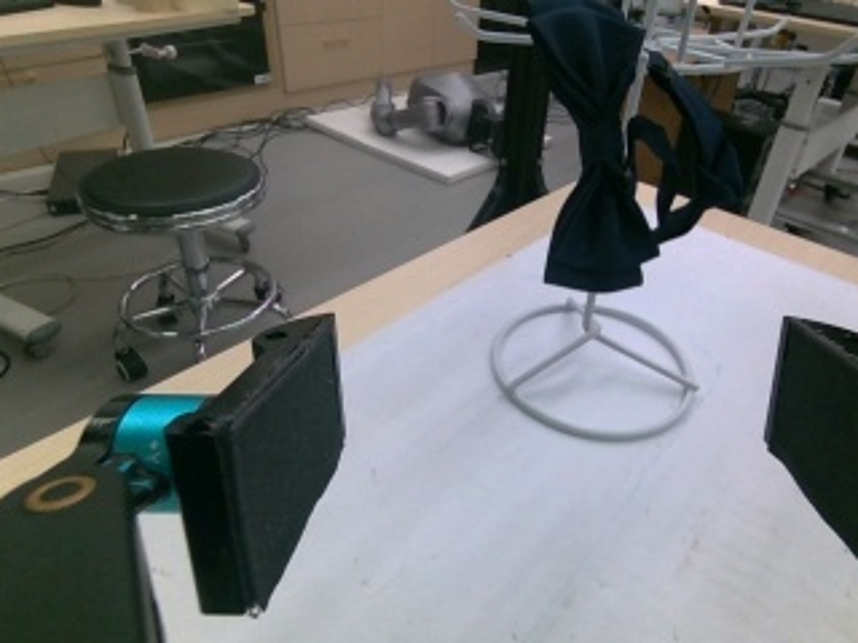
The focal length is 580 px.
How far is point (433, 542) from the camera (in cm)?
27.7
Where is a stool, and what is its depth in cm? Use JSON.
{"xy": [178, 191], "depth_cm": 103.3}
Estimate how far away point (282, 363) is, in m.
0.08
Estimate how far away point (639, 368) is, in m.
0.40
